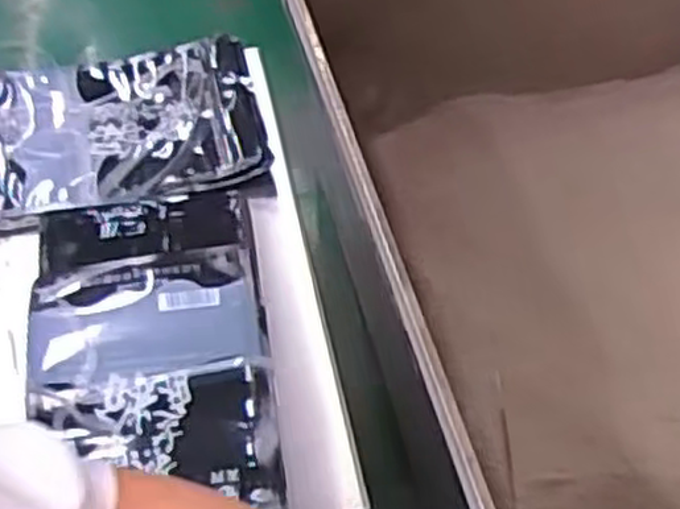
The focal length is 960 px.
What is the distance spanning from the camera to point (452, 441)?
0.745 meters

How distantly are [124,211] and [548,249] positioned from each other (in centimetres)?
58.9

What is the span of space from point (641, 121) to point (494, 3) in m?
0.280

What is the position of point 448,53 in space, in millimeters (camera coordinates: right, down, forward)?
(140, -261, 1265)

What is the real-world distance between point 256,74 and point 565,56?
513 millimetres

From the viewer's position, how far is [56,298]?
0.758m

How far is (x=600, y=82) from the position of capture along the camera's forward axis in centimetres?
135.0

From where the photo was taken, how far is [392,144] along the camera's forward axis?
4.435 feet

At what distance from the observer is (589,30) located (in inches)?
50.67

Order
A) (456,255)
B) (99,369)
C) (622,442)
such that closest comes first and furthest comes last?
(99,369) < (622,442) < (456,255)

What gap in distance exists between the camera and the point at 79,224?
832mm

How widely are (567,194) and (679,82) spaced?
9.85 inches

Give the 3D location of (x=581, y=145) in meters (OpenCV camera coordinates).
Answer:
(0.326, -0.146, 1.316)

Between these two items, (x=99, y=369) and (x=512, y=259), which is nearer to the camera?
(x=99, y=369)

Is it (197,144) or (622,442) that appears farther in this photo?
(622,442)

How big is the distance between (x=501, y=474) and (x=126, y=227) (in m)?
0.501

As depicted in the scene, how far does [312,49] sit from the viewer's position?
3.289 feet

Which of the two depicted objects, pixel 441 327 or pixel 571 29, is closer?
pixel 441 327

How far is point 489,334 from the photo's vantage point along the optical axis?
1140mm

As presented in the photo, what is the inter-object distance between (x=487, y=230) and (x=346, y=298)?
0.209 metres

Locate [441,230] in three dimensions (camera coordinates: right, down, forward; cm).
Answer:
(13.0, -3.1, 123.7)

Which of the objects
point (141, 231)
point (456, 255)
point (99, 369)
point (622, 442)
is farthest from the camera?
point (456, 255)

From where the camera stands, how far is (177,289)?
2.491ft
